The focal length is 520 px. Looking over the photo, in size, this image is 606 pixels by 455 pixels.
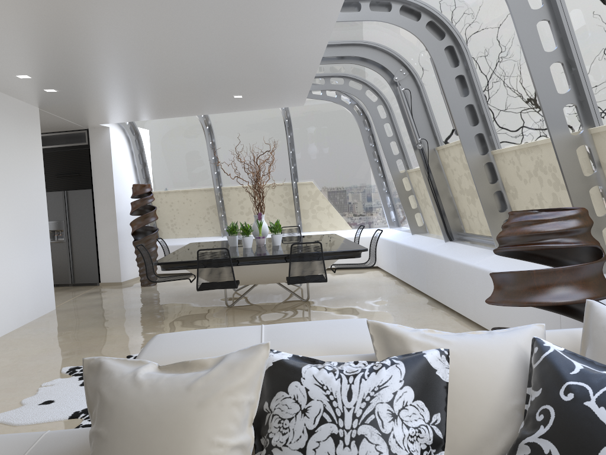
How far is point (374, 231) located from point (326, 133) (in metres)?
2.05

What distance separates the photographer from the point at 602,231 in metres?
3.82

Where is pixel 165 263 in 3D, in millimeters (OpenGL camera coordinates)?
(-1556, -405, -5934)

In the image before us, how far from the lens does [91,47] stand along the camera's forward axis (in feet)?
16.1

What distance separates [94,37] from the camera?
15.2 feet

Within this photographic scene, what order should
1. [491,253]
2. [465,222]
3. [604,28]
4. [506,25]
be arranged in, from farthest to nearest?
1. [465,222]
2. [491,253]
3. [506,25]
4. [604,28]

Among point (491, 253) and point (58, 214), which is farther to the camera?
point (58, 214)

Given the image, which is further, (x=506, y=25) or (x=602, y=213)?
(x=506, y=25)

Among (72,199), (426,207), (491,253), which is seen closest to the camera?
(491,253)

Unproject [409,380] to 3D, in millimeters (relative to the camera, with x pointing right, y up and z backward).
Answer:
(290, -417, -1432)

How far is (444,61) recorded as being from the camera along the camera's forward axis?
5.05 m

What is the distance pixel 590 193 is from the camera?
3792 millimetres

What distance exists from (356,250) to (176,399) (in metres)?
4.79

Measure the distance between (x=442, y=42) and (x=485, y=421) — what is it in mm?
4343

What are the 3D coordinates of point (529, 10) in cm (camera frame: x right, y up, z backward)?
(152, 146, -353)

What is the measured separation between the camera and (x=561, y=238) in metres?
2.74

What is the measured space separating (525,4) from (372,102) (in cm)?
463

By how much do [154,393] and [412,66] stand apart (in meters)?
5.77

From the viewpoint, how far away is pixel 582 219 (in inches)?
109

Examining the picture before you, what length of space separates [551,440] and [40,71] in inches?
233

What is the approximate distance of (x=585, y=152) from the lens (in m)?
3.68

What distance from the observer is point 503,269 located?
464 centimetres

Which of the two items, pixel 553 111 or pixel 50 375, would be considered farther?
pixel 50 375
